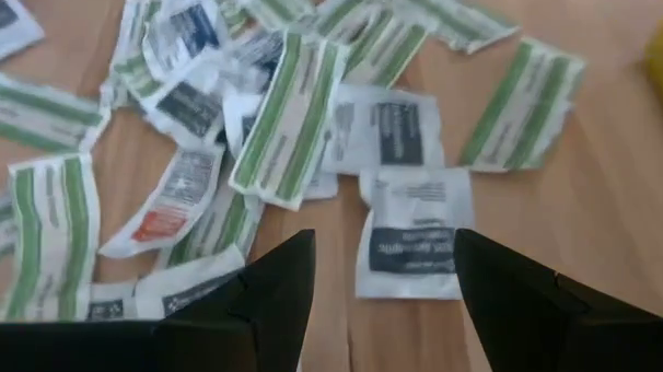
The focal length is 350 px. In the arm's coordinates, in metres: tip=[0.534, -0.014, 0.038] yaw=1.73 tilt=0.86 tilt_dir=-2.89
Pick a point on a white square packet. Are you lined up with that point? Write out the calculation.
White square packet: at (414, 244)
Spot straight below the gripper: (392, 269)
Gap right in the image ≈ 0.010 m
Gap up in the image ≈ 0.010 m
Image right, in the arm's axes = (cos(yaw), sin(yaw)) = (cos(1.73), sin(1.73)) = (-0.159, 0.987)
Image up, in the arm's axes = (-sin(yaw), cos(yaw)) = (-0.987, -0.159)
Move = gap right × image right + gap up × image up = 0.010 × (-0.159, 0.987) + 0.010 × (-0.987, -0.159) = (-0.011, 0.008) m
Target = tip + move = (0.534, -0.014) + (-0.011, 0.008) = (0.523, -0.006) m
Length of the move = √((-0.011)² + 0.008²) = 0.014 m
Lined up (within 0.02 m)? 0.014 < 0.02, so yes
